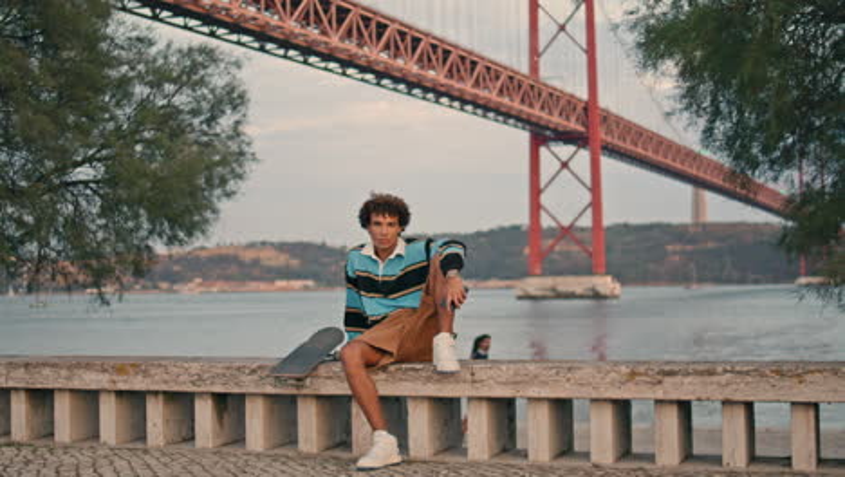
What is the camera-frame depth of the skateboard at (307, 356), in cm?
478.9
